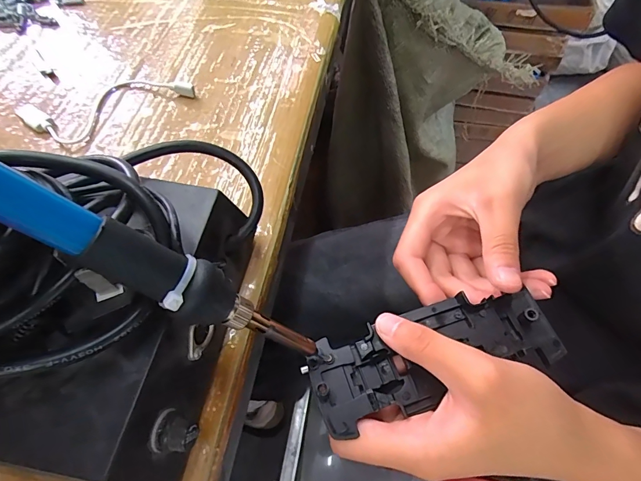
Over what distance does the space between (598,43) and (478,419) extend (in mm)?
1663

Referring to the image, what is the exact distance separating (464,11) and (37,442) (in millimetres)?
782

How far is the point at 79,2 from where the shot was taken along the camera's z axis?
0.35 m

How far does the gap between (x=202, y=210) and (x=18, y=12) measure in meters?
0.34

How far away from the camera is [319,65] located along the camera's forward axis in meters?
0.31

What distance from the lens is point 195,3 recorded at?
0.35 m

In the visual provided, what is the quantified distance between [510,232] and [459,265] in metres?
0.04

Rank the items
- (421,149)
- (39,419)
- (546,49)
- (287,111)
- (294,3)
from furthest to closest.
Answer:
(546,49) → (421,149) → (294,3) → (287,111) → (39,419)

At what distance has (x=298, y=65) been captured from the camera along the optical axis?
0.30 metres

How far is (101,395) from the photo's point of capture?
13.2 centimetres

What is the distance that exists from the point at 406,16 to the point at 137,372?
49.8 centimetres

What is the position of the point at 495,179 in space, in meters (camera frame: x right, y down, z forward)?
(0.101, -0.035, 0.215)

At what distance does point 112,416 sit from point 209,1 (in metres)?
0.36

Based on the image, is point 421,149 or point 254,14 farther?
point 421,149

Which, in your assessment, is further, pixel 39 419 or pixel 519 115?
pixel 519 115

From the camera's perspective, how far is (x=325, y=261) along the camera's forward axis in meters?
0.44

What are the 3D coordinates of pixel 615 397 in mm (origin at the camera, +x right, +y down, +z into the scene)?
(196, 104, 247)

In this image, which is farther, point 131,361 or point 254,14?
point 254,14

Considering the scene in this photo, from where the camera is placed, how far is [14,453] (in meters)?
0.12

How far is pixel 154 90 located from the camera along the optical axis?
28.3 centimetres

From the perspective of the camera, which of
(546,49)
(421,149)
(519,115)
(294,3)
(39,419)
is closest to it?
(39,419)

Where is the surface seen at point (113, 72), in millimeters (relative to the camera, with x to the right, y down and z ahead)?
(-164, -133, 295)

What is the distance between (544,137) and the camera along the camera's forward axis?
245 millimetres
